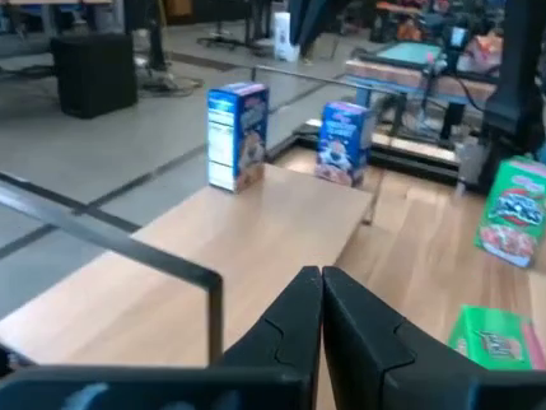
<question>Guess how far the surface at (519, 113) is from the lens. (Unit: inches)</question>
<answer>The camera is 23.3 in from the surface at (519, 113).</answer>
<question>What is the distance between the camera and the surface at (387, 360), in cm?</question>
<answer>The depth is 5.9 cm.</answer>
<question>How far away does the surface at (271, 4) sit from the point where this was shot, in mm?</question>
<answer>Roughly 5320 mm from the viewpoint.</answer>
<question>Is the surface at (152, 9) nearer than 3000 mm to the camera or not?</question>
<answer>no</answer>
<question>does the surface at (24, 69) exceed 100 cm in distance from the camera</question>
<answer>yes</answer>
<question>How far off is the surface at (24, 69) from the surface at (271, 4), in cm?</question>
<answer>305.7 cm or so.</answer>
